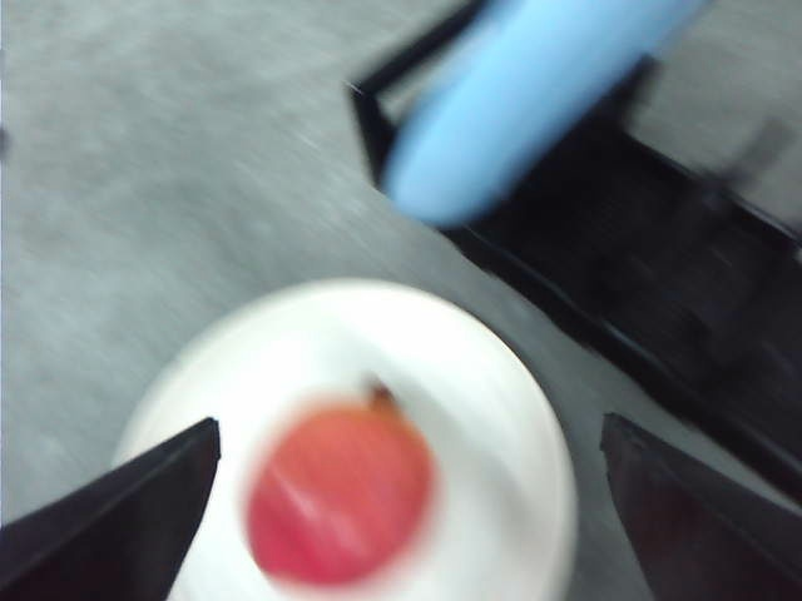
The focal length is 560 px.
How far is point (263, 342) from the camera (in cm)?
29.3
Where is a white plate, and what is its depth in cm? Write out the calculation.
Position in the image: (499, 531)
Endpoints: (123, 440), (563, 440)
Span in the image = 563 − 123 = 440 px
Real span ≈ 22.0 cm
Depth = focal length × real span / span in the image = 560 × 22.0 / 440 = 28.0 cm
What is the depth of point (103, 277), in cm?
34.2
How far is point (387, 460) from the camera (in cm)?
23.4
